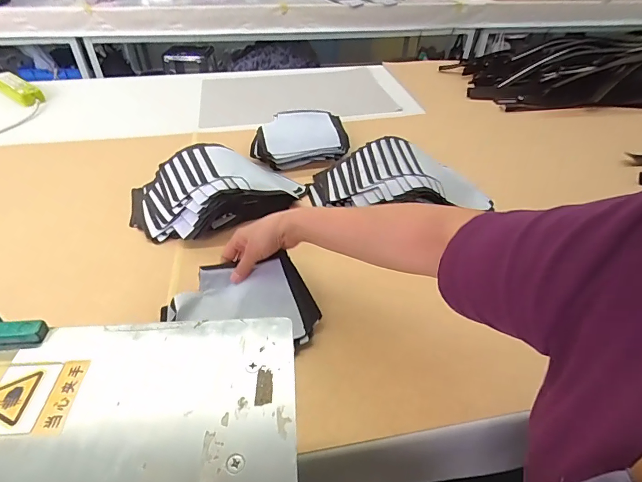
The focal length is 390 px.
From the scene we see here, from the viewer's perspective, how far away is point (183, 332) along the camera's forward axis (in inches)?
13.15

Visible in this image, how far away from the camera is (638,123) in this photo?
44.31 inches

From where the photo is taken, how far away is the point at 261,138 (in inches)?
32.90

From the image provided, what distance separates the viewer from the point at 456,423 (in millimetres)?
398

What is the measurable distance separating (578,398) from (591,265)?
75 millimetres

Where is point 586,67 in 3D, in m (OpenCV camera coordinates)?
(0.778, -0.509, 1.138)

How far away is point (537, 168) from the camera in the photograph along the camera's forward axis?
1.213 m

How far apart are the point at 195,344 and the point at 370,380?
0.212 m

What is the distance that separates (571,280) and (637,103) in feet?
4.078

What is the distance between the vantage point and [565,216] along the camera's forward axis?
0.864 feet

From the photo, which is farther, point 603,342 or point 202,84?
point 202,84

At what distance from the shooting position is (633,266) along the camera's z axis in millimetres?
201

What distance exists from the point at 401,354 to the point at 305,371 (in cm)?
11.5

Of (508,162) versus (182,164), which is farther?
(508,162)

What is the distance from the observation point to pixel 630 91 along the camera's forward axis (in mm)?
1107

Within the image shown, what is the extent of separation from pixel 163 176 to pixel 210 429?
0.525 m

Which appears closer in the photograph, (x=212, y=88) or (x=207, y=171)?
(x=207, y=171)

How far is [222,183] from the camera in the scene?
2.074 ft

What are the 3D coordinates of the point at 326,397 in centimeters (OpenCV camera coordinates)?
(0.6, 17.1, 42.4)

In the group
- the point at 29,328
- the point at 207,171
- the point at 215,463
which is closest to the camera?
the point at 215,463

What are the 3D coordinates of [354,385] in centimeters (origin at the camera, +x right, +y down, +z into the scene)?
(3.8, 16.3, 43.7)

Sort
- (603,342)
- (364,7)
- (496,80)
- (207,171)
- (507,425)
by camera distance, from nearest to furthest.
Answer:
(603,342)
(507,425)
(207,171)
(496,80)
(364,7)

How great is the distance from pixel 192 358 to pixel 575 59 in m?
1.360
